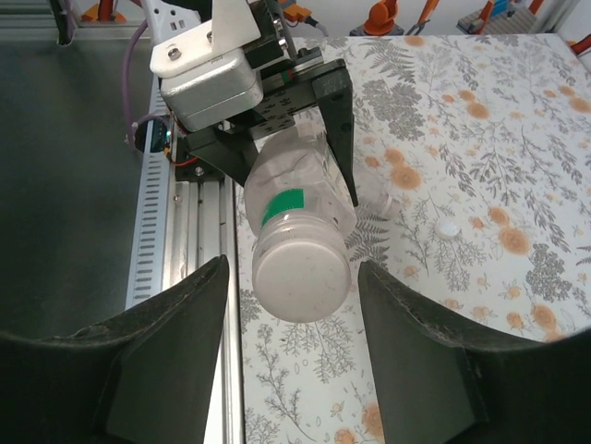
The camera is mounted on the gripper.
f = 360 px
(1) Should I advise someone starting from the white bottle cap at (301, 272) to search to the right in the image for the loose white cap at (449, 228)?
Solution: Yes
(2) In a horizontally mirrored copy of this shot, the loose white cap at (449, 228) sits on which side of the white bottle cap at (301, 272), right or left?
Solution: Left
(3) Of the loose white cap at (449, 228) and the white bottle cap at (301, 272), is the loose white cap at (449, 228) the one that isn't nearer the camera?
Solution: Yes
